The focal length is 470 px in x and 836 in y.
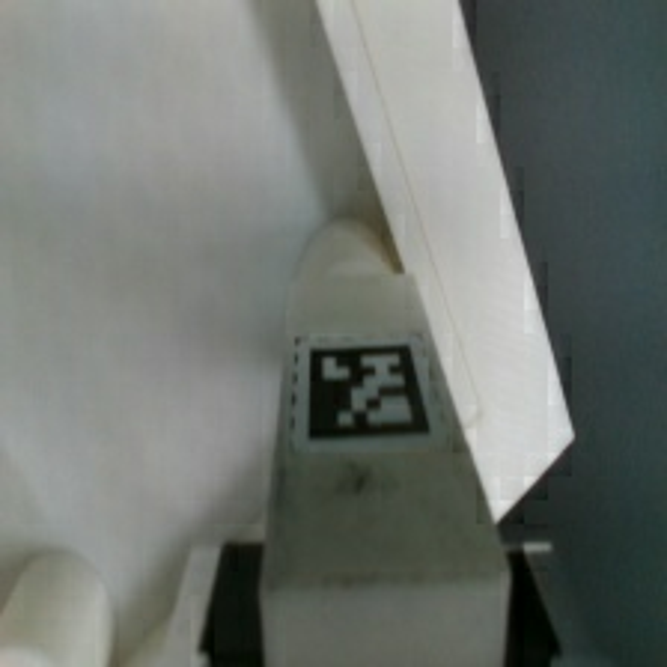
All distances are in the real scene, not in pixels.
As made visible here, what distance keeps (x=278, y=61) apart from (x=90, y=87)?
5.2 cm

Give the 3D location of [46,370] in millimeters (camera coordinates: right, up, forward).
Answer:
(-91, -7, 148)

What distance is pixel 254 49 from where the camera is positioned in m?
0.133

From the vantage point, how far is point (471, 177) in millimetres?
117

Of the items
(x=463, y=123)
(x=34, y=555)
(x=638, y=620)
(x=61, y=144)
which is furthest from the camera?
(x=638, y=620)

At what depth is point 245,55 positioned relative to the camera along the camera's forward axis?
134mm

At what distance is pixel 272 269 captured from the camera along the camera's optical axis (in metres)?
0.146

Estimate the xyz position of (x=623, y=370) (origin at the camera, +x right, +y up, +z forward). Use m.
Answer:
(0.099, -0.008, 0.164)

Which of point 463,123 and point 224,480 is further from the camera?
point 224,480

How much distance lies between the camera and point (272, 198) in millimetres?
142

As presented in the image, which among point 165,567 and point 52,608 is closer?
point 52,608

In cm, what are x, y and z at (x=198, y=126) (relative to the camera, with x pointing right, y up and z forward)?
(-4.1, 3.3, 13.7)

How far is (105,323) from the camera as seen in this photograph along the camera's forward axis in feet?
0.479

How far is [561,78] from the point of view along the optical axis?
0.142 meters

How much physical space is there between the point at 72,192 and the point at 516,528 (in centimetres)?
16.1

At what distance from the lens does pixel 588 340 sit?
0.526 feet

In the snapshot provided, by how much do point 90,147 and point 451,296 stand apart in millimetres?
104

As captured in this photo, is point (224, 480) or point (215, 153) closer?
point (215, 153)

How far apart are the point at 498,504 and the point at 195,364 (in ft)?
0.315

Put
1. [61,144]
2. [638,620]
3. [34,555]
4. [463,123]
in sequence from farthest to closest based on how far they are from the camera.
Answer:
[638,620] > [34,555] > [61,144] > [463,123]

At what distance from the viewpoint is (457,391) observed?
0.129 metres

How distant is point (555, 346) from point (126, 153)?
14.1 centimetres

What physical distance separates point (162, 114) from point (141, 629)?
0.103 m
